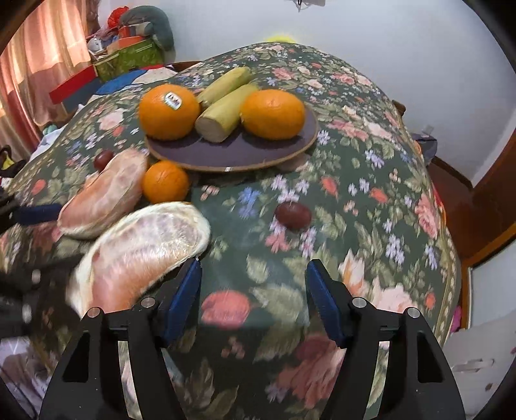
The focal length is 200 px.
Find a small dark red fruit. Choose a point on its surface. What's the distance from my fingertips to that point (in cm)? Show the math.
Where the fingertips would meet: at (253, 269), depth ≈ 12.9 cm
Small dark red fruit: at (292, 215), depth ≈ 13.5 cm
Forward = object depth - fingertip depth = 13.5 - 12.9 = 0.6 cm
Right of the fingertips ≈ 2.7 cm
Down from the fingertips ≈ -3.6 cm
Total distance = √(forward² + right² + down²) = √(0.6² + 2.7² + (-3.6)²) = 4.5 cm
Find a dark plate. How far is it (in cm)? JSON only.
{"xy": [244, 151], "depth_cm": 18.3}
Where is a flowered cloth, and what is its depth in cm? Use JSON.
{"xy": [257, 356], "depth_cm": 9.2}
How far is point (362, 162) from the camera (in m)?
0.197
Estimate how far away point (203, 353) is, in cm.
9.0
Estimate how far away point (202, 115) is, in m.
0.166
